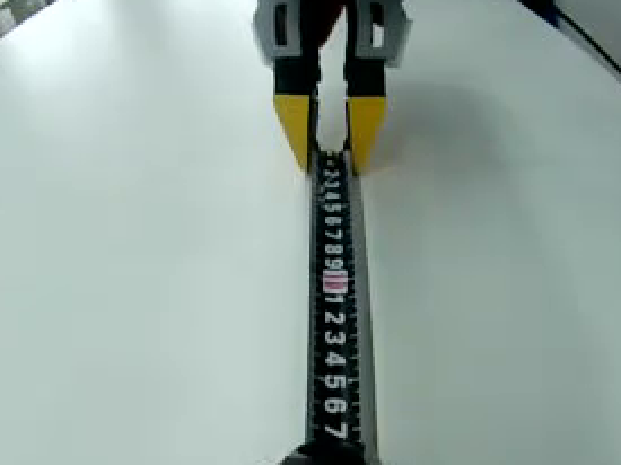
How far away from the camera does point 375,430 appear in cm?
16.5

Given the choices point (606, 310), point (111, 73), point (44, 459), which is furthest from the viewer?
point (111, 73)

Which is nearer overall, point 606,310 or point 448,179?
point 606,310

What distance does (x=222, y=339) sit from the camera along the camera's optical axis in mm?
206

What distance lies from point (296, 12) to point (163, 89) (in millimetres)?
228

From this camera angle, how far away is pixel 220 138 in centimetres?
34.3

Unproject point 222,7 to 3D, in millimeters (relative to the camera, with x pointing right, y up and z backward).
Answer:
(-132, 356, -675)

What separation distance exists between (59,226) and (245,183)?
12.9 cm

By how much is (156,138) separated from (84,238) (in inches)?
4.43

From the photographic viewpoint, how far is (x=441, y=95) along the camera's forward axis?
36.6 centimetres

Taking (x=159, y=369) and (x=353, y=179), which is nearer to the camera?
(x=159, y=369)

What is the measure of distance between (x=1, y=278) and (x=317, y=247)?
0.209 m

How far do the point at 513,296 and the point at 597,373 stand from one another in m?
0.053

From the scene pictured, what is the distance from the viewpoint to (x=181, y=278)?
0.238 metres

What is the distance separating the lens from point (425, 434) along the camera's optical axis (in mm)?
163

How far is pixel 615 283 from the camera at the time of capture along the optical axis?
0.210 meters

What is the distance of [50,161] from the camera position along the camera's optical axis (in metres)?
0.374

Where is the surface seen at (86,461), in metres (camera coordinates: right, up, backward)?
(-0.096, -0.089, -0.167)

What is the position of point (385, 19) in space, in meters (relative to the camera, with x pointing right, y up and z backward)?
(0.038, 0.122, -0.248)

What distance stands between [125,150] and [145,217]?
103mm

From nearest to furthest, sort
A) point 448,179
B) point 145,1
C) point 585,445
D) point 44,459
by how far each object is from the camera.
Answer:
point 585,445
point 44,459
point 448,179
point 145,1

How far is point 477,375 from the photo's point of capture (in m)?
0.179

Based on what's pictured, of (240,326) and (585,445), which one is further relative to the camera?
(240,326)
